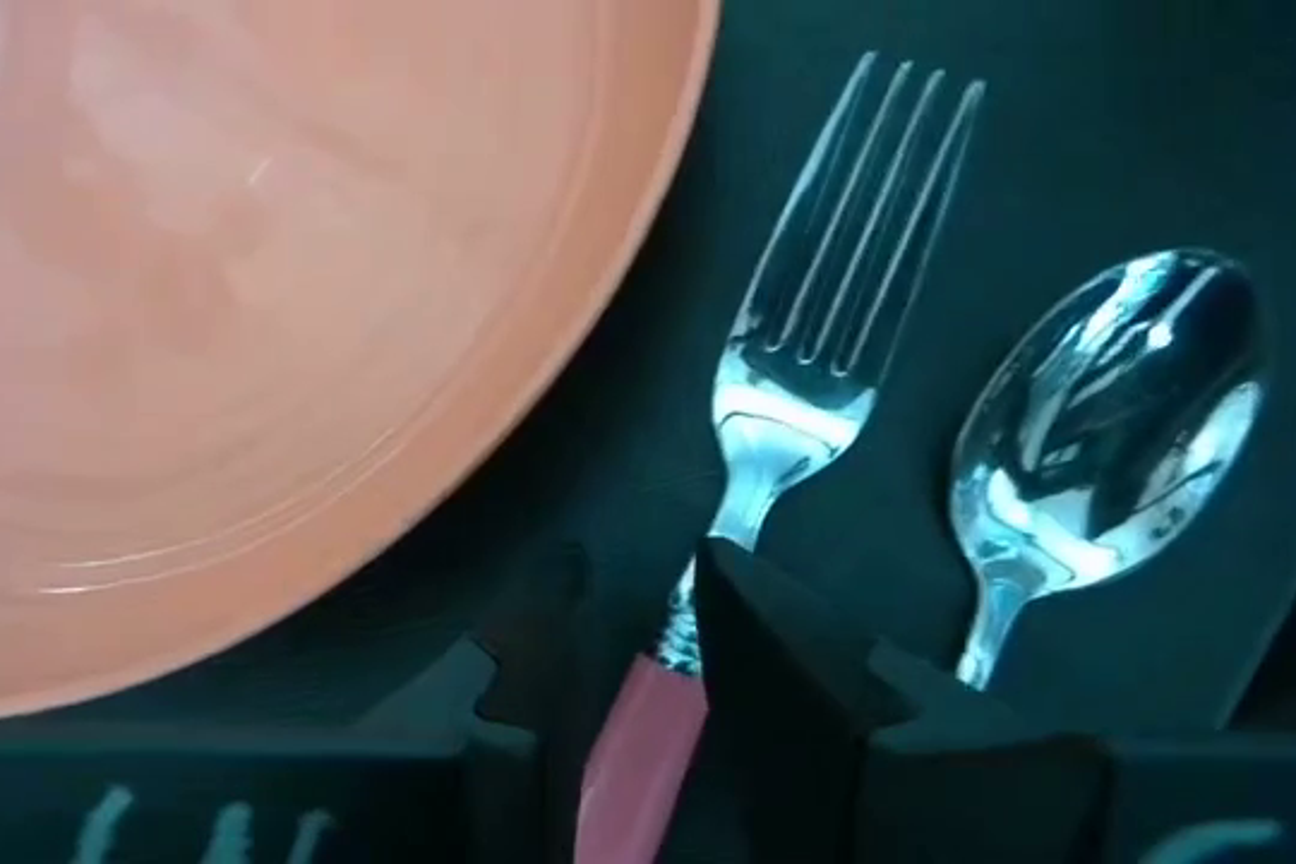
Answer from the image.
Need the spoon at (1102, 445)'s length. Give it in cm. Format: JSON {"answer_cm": 6.4}
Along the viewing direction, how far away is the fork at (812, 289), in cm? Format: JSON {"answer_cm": 13.9}
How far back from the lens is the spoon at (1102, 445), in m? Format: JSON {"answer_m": 0.123}
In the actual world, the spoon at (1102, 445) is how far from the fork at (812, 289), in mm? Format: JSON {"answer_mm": 53}
